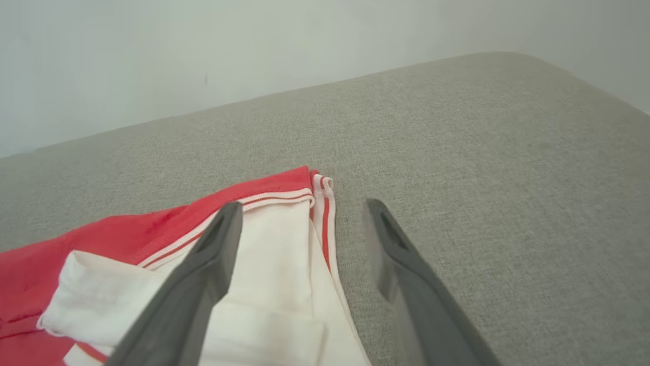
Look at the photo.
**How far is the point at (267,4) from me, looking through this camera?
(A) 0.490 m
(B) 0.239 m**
A

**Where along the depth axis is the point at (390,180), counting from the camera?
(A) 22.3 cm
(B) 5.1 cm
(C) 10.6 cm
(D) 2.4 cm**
A

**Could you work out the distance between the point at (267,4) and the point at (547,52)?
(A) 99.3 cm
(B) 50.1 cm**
B

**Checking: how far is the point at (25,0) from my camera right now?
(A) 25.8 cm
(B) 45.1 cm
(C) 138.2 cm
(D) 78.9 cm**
B

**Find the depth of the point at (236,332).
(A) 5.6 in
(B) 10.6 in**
A

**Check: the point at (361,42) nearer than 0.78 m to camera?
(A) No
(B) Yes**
B

